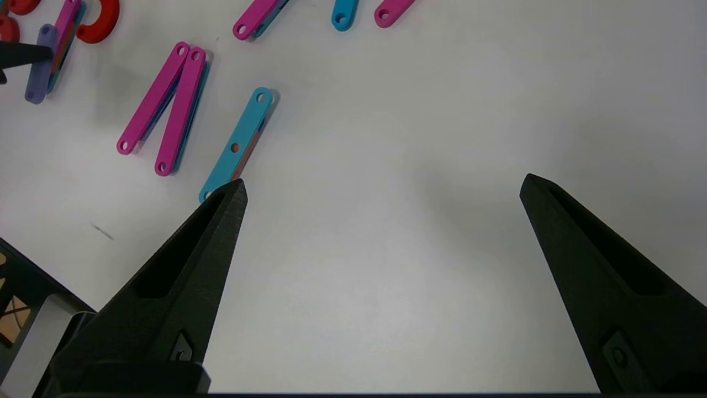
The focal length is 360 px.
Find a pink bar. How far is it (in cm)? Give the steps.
Location: (170, 71)
Endpoints: (121, 153), (187, 44)
Span in the image = √((187 - 121)² + (153 - 44)²) = 127 px
Physical span ≈ 12.8 cm
Depth = focal length × physical span / span in the image = 360 × 12.8 / 127 = 36.3 cm
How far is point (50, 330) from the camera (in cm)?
44.7
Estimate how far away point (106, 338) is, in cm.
6.7
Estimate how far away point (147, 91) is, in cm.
37.5
